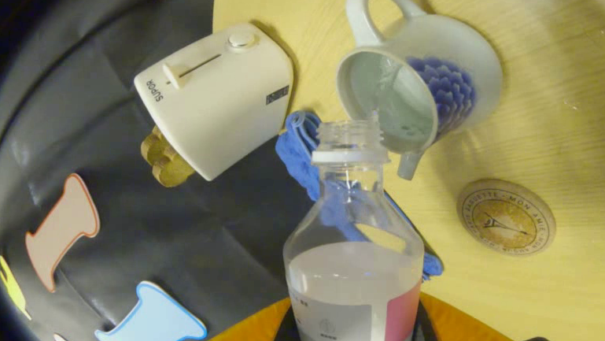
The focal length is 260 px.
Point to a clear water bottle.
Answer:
(352,280)

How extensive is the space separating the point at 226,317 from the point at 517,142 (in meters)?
0.506

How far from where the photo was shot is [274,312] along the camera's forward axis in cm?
11.2

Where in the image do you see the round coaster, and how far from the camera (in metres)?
(507, 217), 0.181 metres

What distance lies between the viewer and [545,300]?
17.7 cm

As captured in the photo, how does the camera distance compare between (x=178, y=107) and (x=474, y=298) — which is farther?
(x=474, y=298)

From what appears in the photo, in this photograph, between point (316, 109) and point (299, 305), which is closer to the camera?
point (299, 305)

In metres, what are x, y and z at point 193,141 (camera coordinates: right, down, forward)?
(-0.121, -0.038, 0.259)

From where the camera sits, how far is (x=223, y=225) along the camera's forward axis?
406mm

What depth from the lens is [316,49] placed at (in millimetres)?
256

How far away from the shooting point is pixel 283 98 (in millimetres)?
318

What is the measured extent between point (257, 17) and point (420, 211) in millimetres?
385

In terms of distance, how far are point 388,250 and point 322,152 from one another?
0.049 meters

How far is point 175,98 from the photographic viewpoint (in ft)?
0.744

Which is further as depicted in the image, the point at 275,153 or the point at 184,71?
the point at 275,153

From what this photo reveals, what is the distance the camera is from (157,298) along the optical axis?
343 mm

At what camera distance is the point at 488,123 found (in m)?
0.155

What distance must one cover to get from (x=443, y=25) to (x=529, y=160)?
134 millimetres

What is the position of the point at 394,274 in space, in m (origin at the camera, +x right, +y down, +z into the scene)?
(0.032, 0.043, 0.079)

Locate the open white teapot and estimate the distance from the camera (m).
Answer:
[431, 79], 0.094 m
